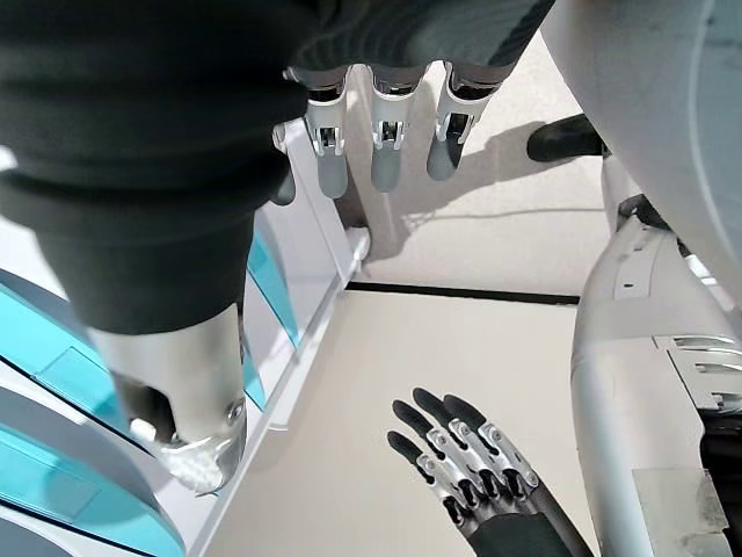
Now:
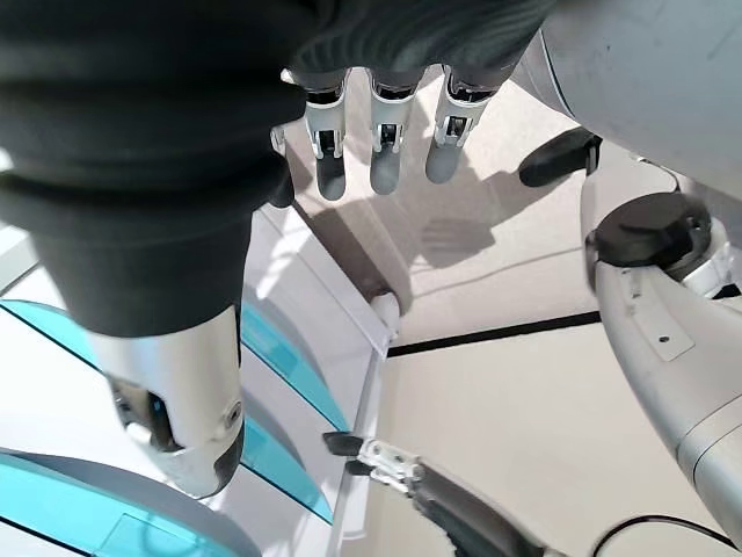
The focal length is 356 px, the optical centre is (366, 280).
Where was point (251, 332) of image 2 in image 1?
hidden
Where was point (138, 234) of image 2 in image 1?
on the gripper
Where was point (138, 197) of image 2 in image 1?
on the gripper
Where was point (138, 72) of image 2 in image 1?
on the gripper
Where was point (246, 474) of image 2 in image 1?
hidden
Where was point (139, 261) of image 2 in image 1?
on the gripper
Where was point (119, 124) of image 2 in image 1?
on the gripper
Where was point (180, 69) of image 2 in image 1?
on the gripper
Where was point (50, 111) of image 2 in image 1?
on the gripper
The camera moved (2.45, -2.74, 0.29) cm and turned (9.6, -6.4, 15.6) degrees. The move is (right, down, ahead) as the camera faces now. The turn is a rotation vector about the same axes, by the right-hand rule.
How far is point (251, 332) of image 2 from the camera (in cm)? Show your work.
Match in image 1: hidden, so can't triangulate
Estimated depth ≈ 50.8 cm
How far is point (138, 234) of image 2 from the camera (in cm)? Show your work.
Match in image 1: it moves with the camera, so can't triangulate
Estimated depth ≈ 5.0 cm
